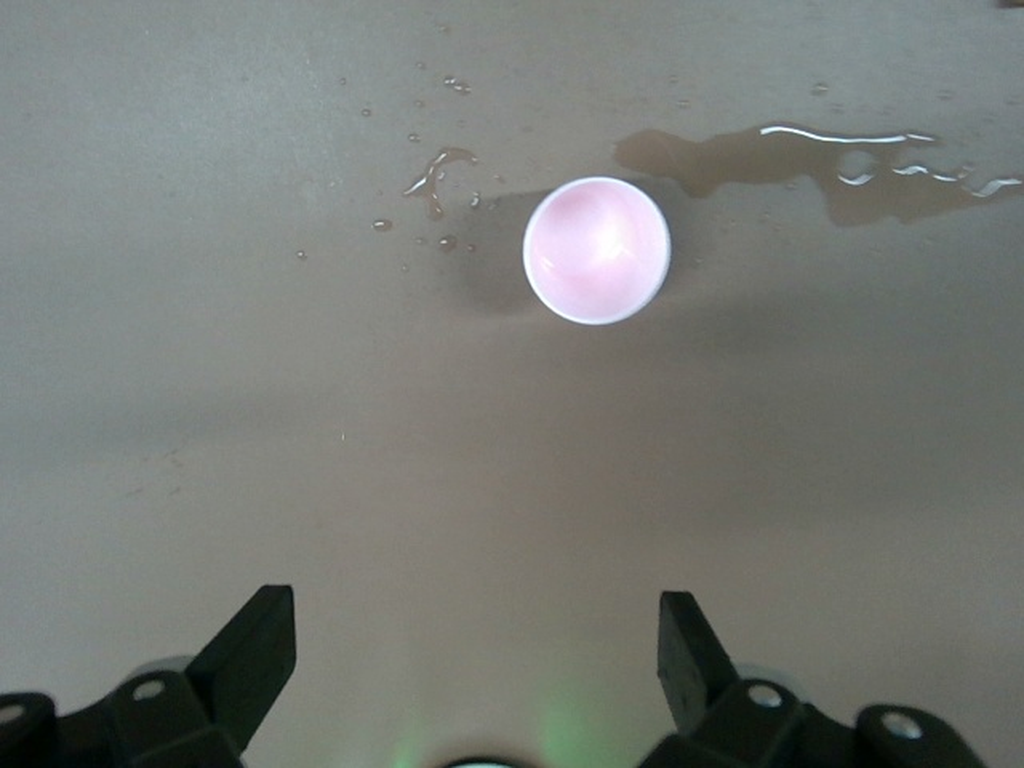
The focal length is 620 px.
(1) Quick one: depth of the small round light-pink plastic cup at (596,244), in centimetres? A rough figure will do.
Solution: The small round light-pink plastic cup at (596,244) sits 36 cm from the camera.
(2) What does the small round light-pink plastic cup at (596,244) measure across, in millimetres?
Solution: A grasp on the small round light-pink plastic cup at (596,244) requires a jaw opening of about 78 mm.
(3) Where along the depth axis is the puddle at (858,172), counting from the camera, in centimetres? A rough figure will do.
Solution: The camera is separated from the puddle at (858,172) by 40 cm.
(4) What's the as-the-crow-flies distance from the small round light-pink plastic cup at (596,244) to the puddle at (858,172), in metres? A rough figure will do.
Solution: The distance separating the small round light-pink plastic cup at (596,244) and the puddle at (858,172) is roughly 0.19 m.
